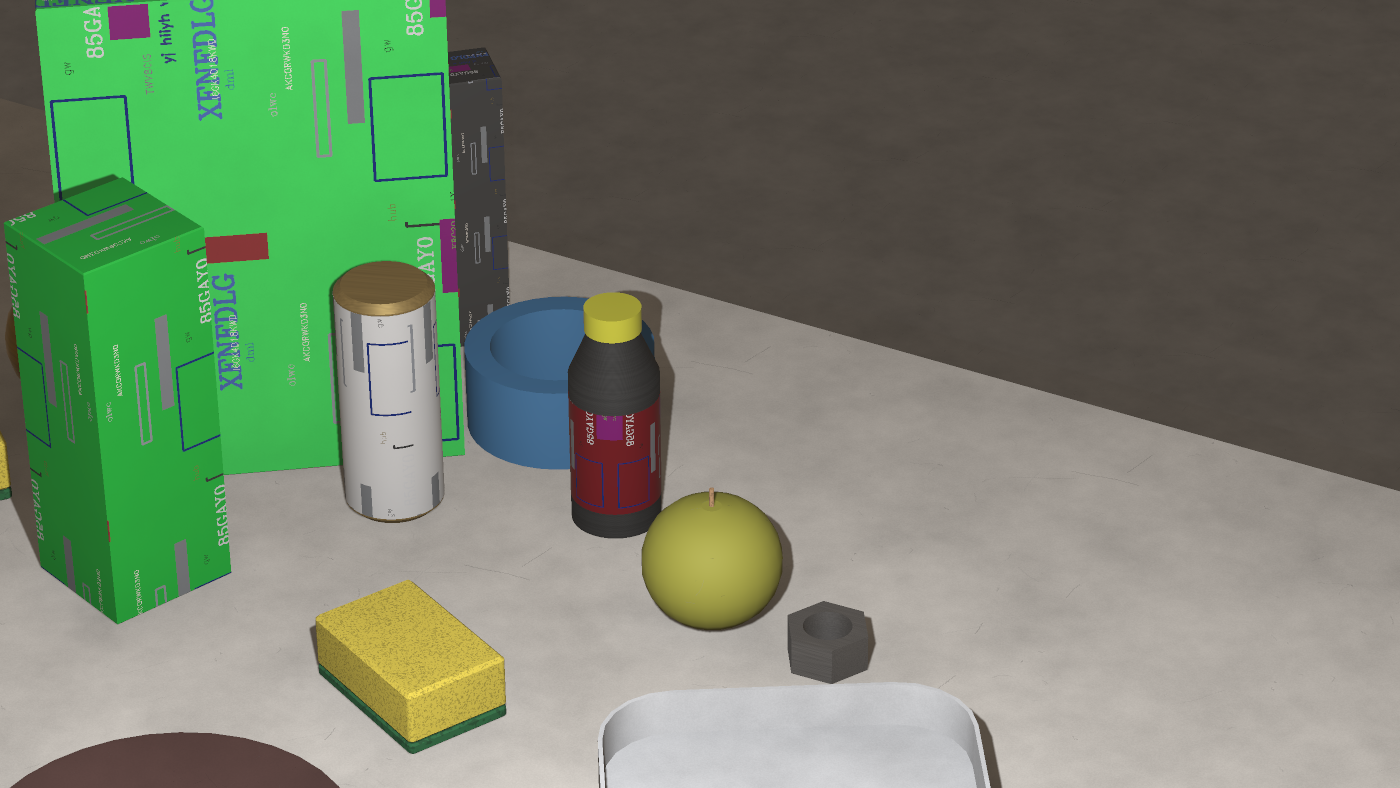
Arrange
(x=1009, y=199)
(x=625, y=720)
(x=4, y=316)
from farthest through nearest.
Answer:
(x=1009, y=199), (x=4, y=316), (x=625, y=720)

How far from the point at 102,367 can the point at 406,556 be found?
21.4 cm

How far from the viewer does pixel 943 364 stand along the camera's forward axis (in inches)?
91.03

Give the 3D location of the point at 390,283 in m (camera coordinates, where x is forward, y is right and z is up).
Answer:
(2.125, -0.160, 0.057)

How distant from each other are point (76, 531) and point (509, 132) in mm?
2139

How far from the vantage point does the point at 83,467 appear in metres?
2.063

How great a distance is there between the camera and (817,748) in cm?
199.8

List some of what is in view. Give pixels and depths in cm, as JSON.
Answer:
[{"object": "bottle", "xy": [614, 422], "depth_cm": 212.5}, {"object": "can", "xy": [389, 391], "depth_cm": 212.9}]

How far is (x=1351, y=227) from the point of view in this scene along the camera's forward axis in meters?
4.021

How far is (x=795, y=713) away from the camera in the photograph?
6.586 ft

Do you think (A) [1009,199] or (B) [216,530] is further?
(A) [1009,199]

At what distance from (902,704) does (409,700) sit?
24.0cm

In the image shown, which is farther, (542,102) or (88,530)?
(542,102)

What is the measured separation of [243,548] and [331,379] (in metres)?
0.106

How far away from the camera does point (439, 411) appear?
2.161 m

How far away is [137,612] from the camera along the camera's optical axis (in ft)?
6.897

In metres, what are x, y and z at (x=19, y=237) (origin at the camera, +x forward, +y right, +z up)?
(2.027, -0.336, 0.077)

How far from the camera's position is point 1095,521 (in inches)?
85.57
